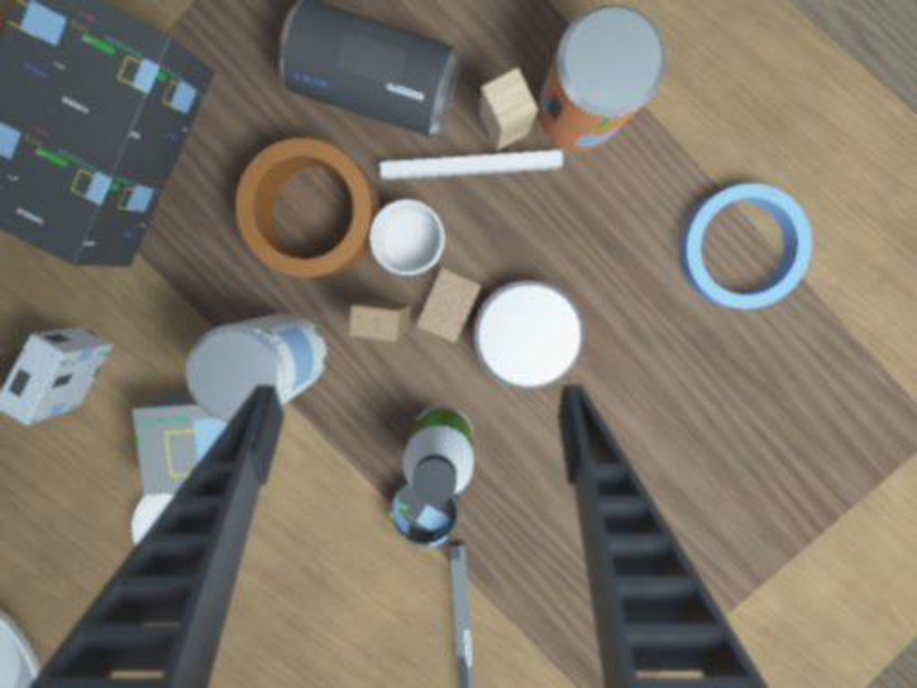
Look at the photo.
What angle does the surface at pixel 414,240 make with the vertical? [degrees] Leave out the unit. 90
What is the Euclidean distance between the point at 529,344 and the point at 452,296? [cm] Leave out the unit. 7.4
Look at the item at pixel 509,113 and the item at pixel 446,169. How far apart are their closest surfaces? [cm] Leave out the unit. 0.7
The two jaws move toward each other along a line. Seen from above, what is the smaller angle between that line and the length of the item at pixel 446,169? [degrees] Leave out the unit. 3
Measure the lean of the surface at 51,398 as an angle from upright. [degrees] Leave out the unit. 1
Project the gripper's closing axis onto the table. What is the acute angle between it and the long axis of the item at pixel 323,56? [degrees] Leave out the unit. 18
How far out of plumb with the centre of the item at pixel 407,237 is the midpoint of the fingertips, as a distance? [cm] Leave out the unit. 6.8
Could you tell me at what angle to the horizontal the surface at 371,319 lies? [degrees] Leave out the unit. 0
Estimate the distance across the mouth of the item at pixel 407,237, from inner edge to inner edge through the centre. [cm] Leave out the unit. 5.2
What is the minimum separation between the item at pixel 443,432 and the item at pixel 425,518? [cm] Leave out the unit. 0.7
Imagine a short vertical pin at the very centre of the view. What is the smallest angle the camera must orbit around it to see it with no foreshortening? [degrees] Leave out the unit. 83
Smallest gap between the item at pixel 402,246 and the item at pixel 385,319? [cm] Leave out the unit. 2.5
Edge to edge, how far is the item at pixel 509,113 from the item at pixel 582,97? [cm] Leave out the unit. 1.2
